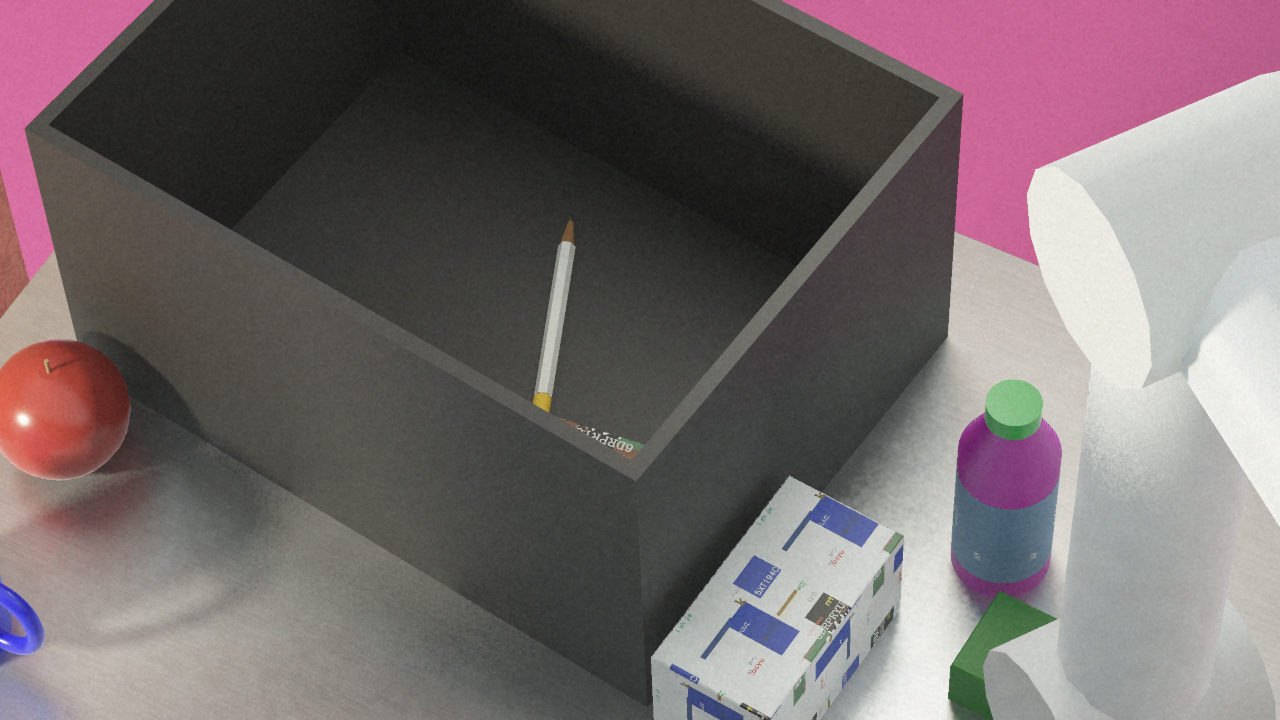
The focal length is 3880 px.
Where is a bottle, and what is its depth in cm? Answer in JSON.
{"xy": [1006, 493], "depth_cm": 205.2}
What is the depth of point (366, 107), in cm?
234.7
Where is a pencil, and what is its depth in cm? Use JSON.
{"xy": [555, 319], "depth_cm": 223.9}
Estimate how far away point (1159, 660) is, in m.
1.767
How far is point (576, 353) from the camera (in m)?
2.236
